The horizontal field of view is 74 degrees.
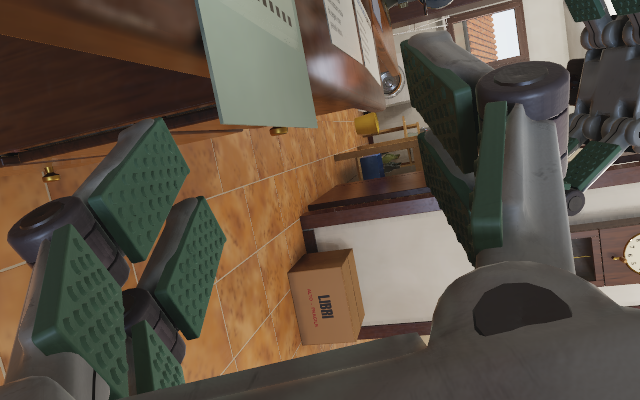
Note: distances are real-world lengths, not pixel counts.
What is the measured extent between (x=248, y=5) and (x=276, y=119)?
4.7cm

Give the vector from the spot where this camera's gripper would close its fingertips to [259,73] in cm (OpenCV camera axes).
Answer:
(-2.0, -4.4, 4.7)

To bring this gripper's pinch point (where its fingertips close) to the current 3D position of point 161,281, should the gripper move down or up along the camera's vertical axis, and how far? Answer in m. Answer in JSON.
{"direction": "down", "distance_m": 0.030}

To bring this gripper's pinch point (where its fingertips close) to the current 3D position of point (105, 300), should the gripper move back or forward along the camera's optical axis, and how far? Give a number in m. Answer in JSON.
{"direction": "back", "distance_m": 0.048}

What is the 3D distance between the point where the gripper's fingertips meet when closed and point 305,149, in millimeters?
2877

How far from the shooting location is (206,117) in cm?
49.8

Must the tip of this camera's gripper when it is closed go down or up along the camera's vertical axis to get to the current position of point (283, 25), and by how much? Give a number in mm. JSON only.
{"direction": "up", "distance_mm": 81}

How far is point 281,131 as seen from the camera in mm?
632

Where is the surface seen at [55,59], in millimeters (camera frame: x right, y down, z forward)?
(-315, -167, 507)

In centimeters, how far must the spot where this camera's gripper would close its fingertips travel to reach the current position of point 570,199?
18.6

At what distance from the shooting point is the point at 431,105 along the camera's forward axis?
0.346ft

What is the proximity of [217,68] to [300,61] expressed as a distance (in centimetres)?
11.1

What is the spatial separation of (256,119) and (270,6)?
7.2 centimetres

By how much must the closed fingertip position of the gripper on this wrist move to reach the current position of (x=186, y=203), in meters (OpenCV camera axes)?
(-0.039, 0.010, 0.013)

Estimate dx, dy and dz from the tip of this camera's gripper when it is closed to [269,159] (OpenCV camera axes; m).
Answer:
(-0.266, -0.209, 2.158)

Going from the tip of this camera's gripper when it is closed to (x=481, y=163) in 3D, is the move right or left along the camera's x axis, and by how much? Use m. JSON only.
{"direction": "right", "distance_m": 0.028}

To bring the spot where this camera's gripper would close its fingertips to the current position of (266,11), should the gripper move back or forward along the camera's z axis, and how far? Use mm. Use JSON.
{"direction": "forward", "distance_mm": 67}

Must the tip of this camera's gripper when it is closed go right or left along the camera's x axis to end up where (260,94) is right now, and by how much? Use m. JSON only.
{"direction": "left", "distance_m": 0.019}

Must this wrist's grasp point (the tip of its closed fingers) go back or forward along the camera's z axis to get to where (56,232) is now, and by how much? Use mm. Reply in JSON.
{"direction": "back", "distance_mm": 45}

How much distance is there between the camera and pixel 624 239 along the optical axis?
2098 millimetres
